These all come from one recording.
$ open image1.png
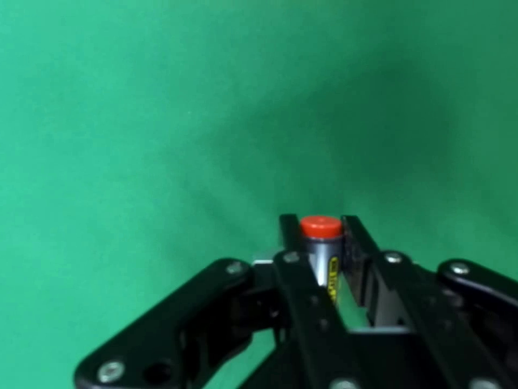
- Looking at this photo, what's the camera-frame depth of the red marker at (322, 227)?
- 15.9 cm.
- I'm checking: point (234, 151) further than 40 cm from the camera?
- No.
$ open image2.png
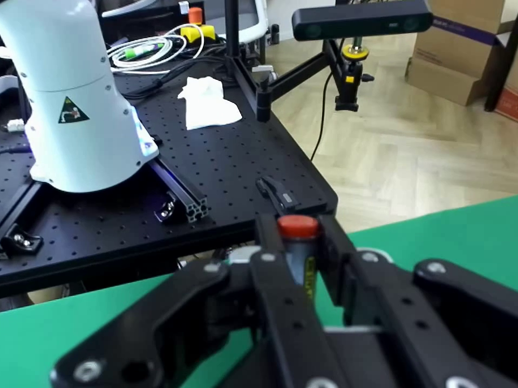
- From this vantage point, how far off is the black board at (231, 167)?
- 61.8 cm.
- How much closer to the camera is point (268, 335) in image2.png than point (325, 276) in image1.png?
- 6.7 cm.
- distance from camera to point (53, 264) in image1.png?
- 19.6 cm.
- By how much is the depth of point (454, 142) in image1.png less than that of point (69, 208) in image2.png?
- 35.2 cm.
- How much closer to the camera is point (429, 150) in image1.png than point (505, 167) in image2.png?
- 172.3 cm.
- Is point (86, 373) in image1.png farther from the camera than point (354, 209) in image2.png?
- No.
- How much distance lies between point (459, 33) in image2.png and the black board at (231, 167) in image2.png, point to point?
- 218.9 cm.
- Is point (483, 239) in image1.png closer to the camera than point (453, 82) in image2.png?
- Yes.
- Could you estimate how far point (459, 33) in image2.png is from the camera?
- 228.5 cm.
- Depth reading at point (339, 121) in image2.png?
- 229.7 cm.
